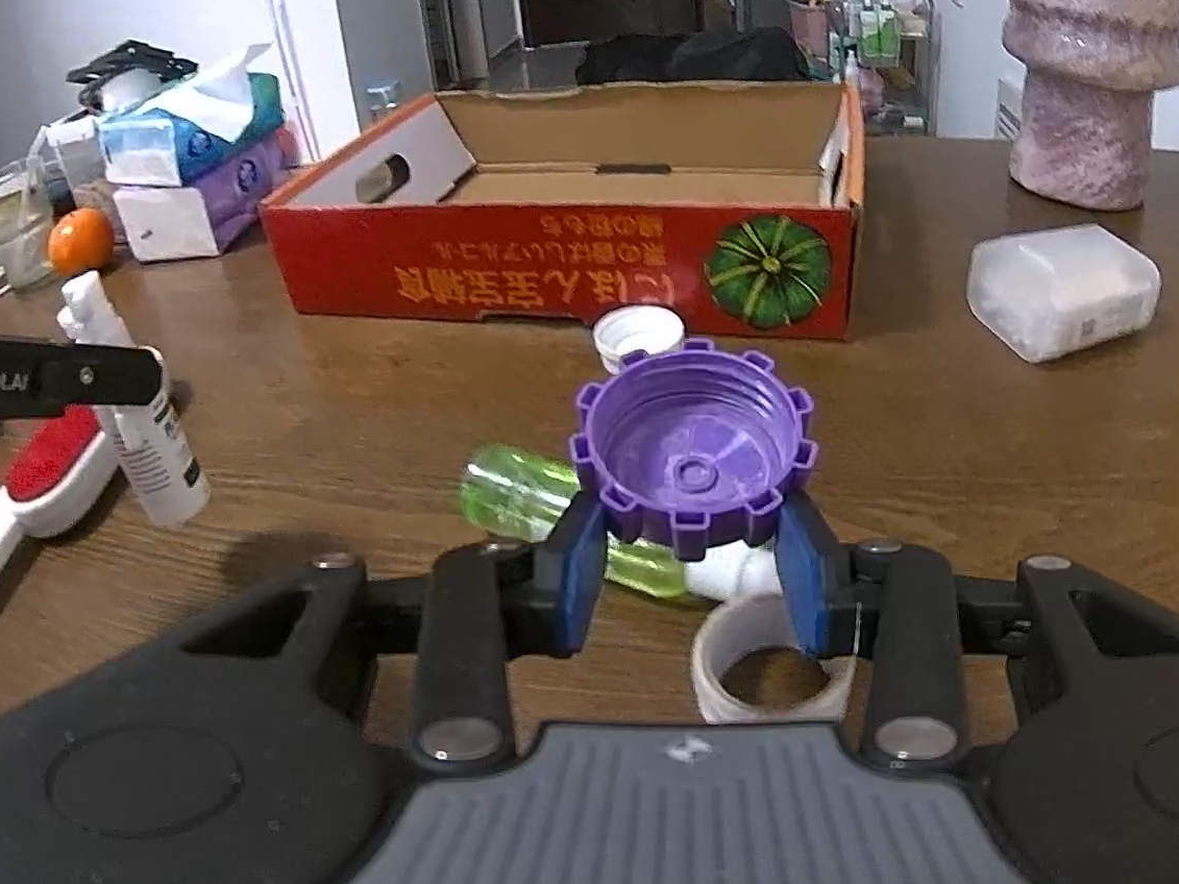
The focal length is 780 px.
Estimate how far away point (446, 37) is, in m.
3.675
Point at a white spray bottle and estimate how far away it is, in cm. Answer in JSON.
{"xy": [158, 462], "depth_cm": 22.6}
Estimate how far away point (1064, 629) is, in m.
0.072
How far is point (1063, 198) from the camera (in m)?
0.514
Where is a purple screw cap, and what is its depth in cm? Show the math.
Location: (691, 448)
Opposite edges: (580, 478), (809, 421)
Size in pixels = √((809 - 580)² + (478 - 421)²) = 236 px
Actual size ≈ 4.7 cm
Depth = focal length · actual size / size in pixels = 780 · 4.7 / 236 = 15.5 cm
